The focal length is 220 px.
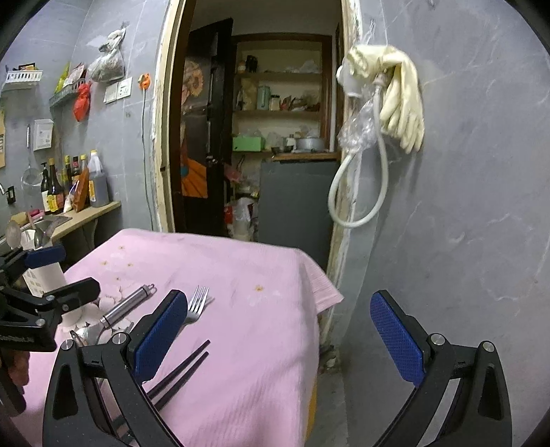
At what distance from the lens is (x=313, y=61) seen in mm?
1570

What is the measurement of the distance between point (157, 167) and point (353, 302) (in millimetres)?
981

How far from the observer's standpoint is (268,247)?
46.0cm

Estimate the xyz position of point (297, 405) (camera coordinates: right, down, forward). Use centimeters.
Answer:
(2.2, 17.9, 15.8)

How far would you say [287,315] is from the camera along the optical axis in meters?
0.282

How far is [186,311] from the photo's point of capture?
10.1 centimetres

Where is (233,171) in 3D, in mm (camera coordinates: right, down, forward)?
(-353, -441, 1803)

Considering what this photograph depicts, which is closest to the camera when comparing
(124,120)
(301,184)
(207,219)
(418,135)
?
(418,135)

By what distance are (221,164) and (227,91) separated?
0.590 meters

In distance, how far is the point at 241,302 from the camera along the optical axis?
11.96 inches

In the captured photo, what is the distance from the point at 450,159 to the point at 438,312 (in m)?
0.299

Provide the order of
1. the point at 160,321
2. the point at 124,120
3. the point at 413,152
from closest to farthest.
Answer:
the point at 160,321 < the point at 413,152 < the point at 124,120

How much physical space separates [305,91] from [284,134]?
470mm

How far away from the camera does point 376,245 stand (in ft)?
2.317

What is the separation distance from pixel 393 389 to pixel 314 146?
127.8 centimetres

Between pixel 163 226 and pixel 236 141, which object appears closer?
pixel 163 226

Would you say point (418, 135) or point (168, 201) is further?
point (168, 201)

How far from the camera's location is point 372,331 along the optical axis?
2.027 ft

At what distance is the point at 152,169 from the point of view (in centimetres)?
73.9

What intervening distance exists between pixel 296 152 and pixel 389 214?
0.690m

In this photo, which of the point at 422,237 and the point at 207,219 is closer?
the point at 422,237

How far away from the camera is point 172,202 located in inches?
33.34

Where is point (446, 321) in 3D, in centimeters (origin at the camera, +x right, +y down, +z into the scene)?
(31.7, 17.7, 27.8)
